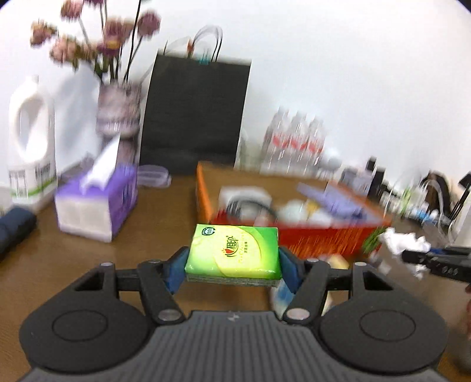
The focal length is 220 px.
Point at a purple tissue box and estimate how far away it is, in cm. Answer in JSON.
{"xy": [95, 214], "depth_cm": 25.7}
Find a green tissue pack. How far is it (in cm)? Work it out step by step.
Position in the image: (238, 255)
Endpoints: (189, 253), (278, 257)
Apparent span = sqrt((278 - 189)^2 + (257 - 253)^2) = 89 px
Actual span: about 5.7 cm
Depth = focal length * actual span / apparent span = 220 * 5.7 / 89 = 14.1 cm
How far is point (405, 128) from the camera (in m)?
0.736
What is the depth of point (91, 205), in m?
0.251
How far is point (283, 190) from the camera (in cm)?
50.5
